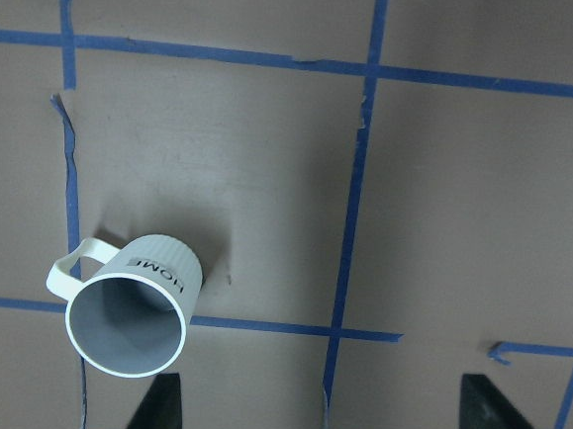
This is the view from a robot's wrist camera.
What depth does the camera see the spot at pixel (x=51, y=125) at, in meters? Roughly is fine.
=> The spot at pixel (x=51, y=125) is at a depth of 0.35 meters.
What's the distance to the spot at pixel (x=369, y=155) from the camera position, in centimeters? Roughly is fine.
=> The spot at pixel (x=369, y=155) is at a depth of 36 centimeters.
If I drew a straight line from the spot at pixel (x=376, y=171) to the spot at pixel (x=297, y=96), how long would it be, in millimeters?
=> A straight line from the spot at pixel (x=376, y=171) to the spot at pixel (x=297, y=96) would be 85 millimeters long.
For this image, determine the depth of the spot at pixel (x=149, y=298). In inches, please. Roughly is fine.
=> The spot at pixel (x=149, y=298) appears at a camera distance of 15 inches.
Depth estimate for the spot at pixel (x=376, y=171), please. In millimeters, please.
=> The estimated depth of the spot at pixel (x=376, y=171) from the camera is 359 millimeters.
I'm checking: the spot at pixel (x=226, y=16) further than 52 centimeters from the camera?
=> no
